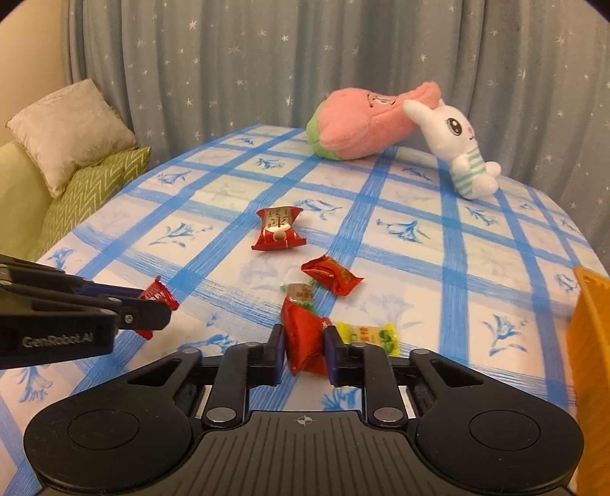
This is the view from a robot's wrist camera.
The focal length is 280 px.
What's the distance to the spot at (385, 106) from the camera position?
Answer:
400 millimeters
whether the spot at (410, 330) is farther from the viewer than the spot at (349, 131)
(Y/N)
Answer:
N
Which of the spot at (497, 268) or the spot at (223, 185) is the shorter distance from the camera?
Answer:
the spot at (497, 268)
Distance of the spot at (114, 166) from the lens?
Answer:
671 millimeters
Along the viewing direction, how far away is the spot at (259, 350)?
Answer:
98 millimeters
